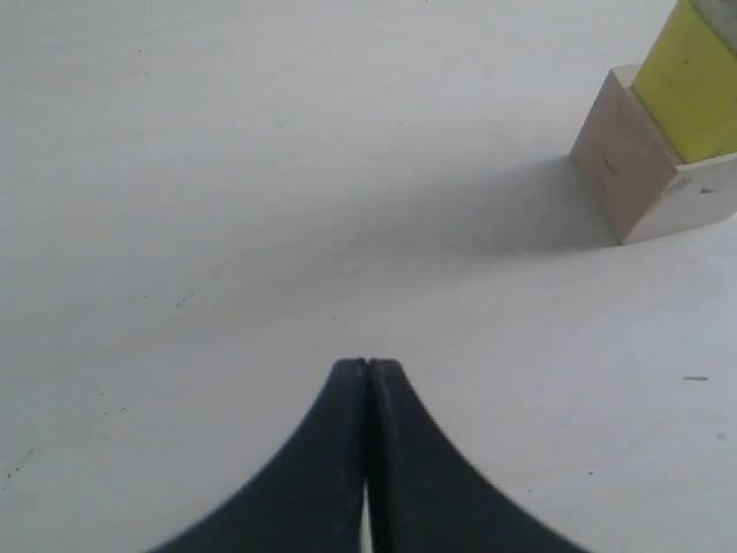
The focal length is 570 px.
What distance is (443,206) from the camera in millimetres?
387

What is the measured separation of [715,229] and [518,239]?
0.129 m

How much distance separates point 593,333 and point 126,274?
0.956 feet

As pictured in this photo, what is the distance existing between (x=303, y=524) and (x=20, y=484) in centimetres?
31.1

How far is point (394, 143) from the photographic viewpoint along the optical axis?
1.362ft

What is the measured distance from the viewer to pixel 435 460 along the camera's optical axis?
79 millimetres

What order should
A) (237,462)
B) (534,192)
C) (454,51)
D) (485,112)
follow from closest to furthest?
(237,462), (534,192), (485,112), (454,51)

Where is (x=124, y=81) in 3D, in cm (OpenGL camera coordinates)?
(-18.9, 13.3, -44.8)

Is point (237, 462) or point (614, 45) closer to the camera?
point (237, 462)

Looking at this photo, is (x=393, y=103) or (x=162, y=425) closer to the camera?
(x=162, y=425)

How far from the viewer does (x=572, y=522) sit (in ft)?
0.954

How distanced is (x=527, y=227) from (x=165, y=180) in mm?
252

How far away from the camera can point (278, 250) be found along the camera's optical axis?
0.371 metres

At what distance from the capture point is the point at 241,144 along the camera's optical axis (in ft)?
1.362

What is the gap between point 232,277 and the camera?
1.185 feet

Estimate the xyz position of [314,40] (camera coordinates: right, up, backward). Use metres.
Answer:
(-0.042, 0.173, -0.469)

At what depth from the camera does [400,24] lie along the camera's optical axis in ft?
1.567
